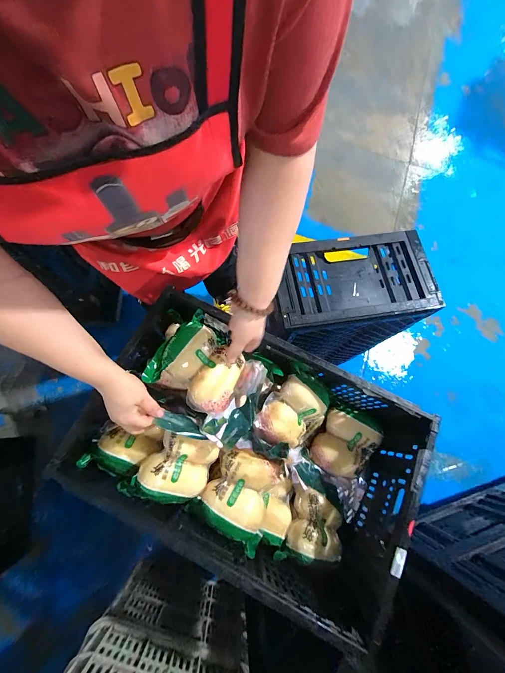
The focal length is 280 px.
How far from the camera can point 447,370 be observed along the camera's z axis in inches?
49.34

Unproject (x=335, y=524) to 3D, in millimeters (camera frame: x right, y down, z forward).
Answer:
(176, 402, 605)

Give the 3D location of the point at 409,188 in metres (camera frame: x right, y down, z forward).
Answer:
(0.867, -0.818, 1.562)

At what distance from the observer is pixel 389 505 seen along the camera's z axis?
53.9cm

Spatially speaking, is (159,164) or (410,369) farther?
(410,369)

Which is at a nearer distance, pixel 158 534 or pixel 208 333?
pixel 208 333

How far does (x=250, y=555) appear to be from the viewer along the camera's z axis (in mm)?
535

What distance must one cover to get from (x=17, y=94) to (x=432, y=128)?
7.130 feet

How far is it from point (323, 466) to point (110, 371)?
500 mm

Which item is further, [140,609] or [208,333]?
[140,609]

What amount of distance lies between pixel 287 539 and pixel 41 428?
1040 mm

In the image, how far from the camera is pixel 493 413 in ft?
4.019

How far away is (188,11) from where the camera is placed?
163mm

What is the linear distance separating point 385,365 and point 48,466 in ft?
4.648

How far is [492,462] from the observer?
117.8 centimetres

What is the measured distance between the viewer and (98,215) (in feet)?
0.855

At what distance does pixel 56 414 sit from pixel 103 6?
52.96 inches

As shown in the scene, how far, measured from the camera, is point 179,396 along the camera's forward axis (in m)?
0.610

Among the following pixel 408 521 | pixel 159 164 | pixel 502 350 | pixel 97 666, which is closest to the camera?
pixel 159 164

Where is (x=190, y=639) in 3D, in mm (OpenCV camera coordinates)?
(-157, 765, 716)

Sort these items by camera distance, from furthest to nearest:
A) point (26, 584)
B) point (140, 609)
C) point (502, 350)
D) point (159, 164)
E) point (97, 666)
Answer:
point (502, 350) → point (26, 584) → point (140, 609) → point (97, 666) → point (159, 164)

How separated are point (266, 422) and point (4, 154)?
1.716 feet

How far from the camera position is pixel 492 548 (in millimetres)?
706
